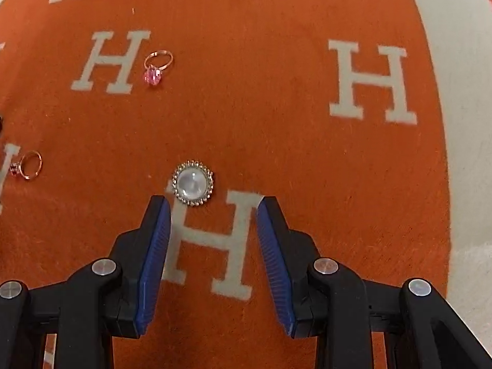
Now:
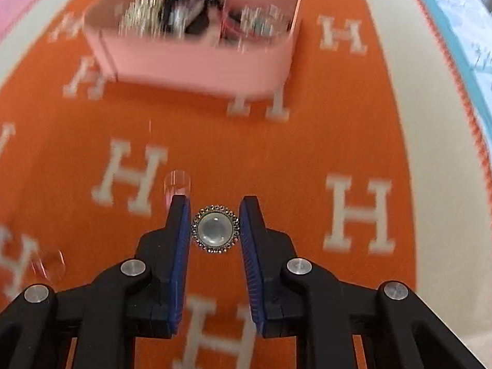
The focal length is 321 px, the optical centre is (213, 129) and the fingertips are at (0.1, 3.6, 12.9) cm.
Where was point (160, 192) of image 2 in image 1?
[140, 72]
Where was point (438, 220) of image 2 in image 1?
[465, 94]
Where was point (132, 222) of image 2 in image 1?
[111, 103]
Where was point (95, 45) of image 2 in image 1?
out of view
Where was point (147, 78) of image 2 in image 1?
out of view
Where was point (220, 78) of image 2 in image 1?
out of view
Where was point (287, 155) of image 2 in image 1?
[282, 21]
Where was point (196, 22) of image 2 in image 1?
out of view
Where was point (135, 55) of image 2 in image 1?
out of view
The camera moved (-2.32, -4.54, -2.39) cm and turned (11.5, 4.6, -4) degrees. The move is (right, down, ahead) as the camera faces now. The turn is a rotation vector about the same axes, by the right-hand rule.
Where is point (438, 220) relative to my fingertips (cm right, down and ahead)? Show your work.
Same point in image 1: (465, 94)
Lens distortion: too large to triangulate
Depth: about 18.1 cm
Right of the camera: about 16.1 cm
Down from the camera: about 6.5 cm
Offset = (right, down, depth) - fingertips = (16.1, 6.5, 18.1) - (0.1, 3.6, 12.9) = (16.0, 2.9, 5.2) cm
If I closed now, would that point be between the fingertips? no
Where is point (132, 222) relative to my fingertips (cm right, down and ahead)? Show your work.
Same point in image 1: (111, 103)
Lens distortion: too large to triangulate
Depth: about 21.1 cm
Right of the camera: about -5.6 cm
Down from the camera: about 6.4 cm
Offset = (right, down, depth) - fingertips = (-5.6, 6.4, 21.1) - (0.1, 3.6, 12.9) = (-5.7, 2.8, 8.2) cm
If I closed now, would that point be between the fingertips? no
